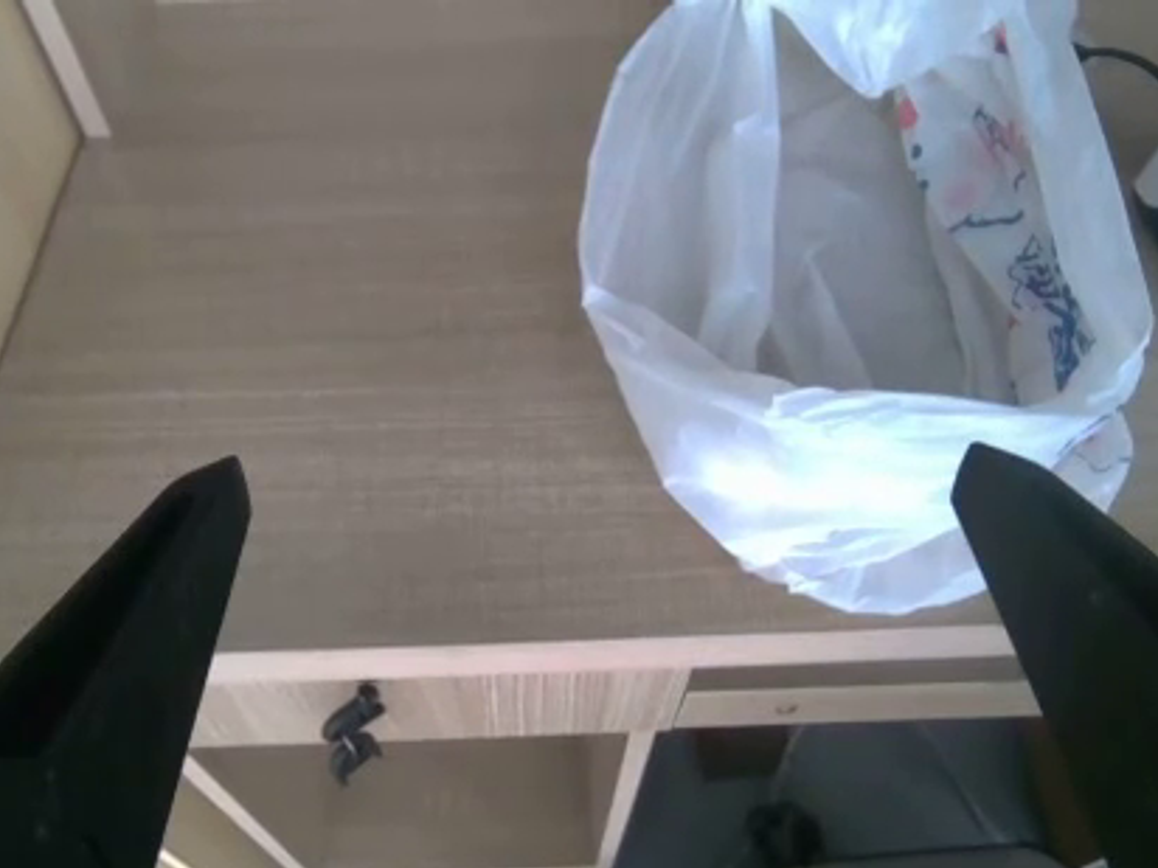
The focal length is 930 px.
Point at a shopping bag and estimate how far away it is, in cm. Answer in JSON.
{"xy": [847, 310], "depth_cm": 42.9}
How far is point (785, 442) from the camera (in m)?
0.309
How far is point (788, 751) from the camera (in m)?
1.029
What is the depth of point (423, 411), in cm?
41.0
